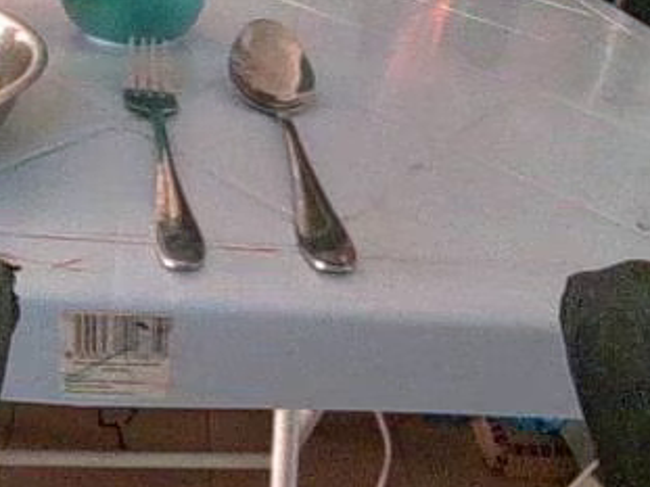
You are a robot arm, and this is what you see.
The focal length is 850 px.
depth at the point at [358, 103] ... 41.1 centimeters
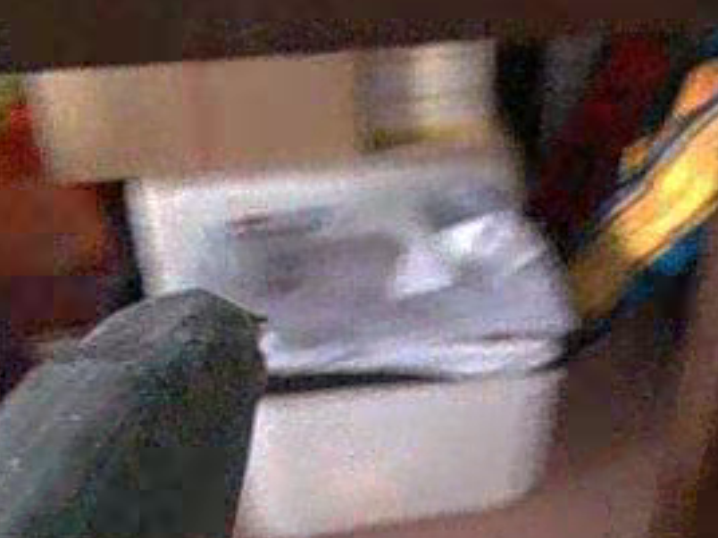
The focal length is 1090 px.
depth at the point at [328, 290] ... 96.0 centimeters
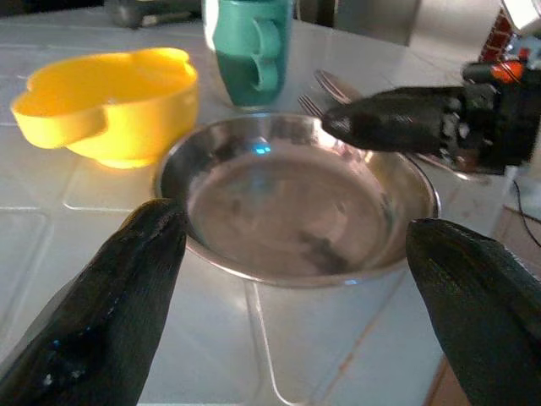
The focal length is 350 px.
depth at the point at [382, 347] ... 15.0 centimeters
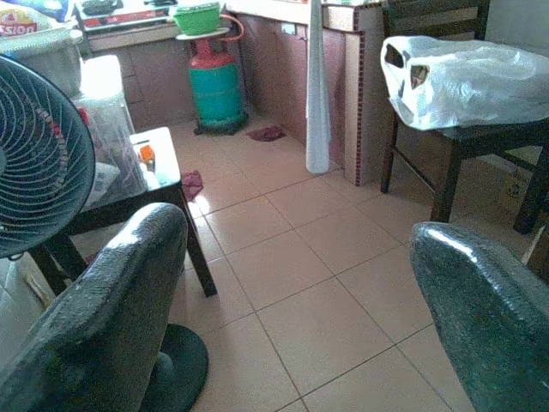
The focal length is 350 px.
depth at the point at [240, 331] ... 94.3 centimeters
